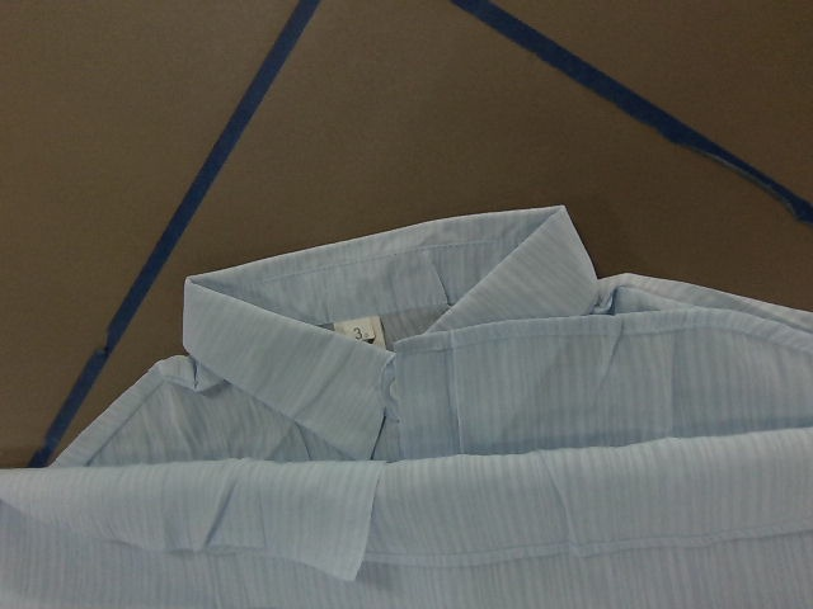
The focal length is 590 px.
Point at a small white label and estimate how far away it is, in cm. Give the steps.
Location: (365, 329)
Opposite edges: (335, 331), (381, 331)
Size in the image = 381 - 335 = 46 px
True size ≈ 2.4 cm
Depth = focal length * true size / size in the image = 590 * 2.4 / 46 = 30.8 cm
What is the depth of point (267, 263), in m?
0.310
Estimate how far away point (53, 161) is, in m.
0.336
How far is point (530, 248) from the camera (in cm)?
28.1
